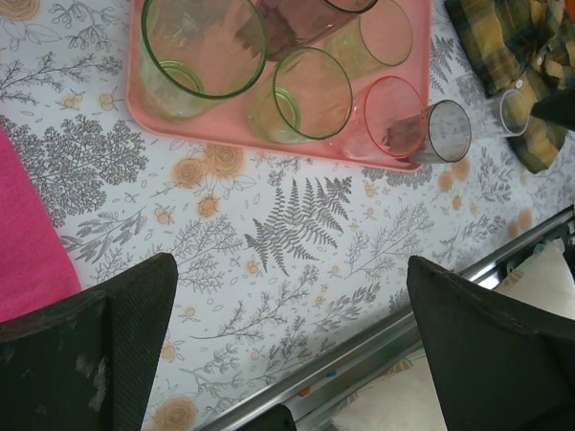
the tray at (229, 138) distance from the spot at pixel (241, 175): 0.041 meters
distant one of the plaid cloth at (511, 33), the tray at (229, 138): the plaid cloth
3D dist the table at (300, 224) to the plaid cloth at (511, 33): 0.459 meters
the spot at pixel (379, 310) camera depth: 0.487 meters
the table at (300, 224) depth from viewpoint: 0.436 meters
